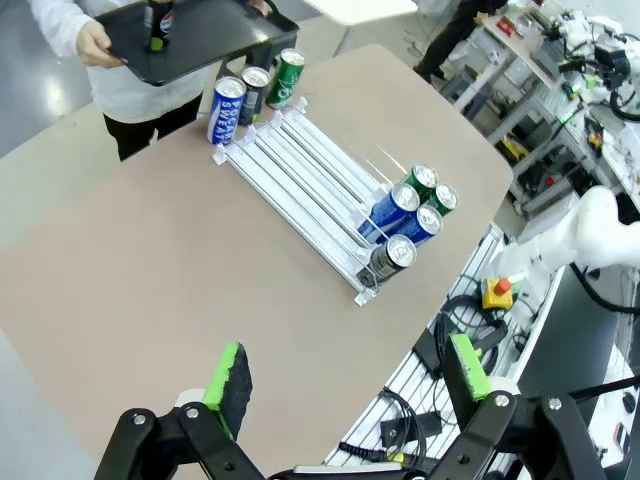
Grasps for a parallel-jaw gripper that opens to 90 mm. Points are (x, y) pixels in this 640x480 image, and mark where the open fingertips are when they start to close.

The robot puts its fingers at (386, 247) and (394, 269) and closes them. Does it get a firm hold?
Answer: No

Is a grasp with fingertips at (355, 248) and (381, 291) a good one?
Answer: No

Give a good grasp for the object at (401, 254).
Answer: [[382, 236], [397, 281]]

